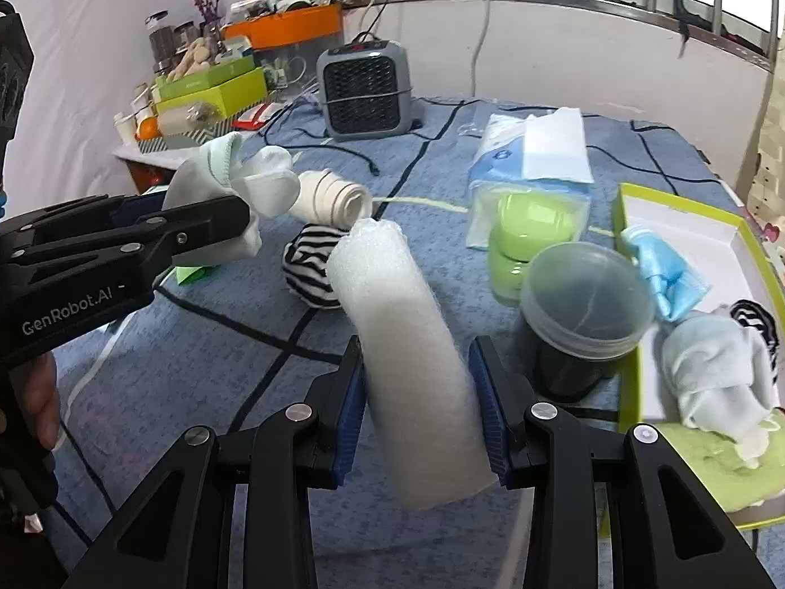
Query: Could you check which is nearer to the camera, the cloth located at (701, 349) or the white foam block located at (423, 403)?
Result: the white foam block
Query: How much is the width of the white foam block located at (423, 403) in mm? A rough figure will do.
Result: 28 millimetres
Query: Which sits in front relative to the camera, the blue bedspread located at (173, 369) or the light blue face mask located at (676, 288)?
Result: the light blue face mask
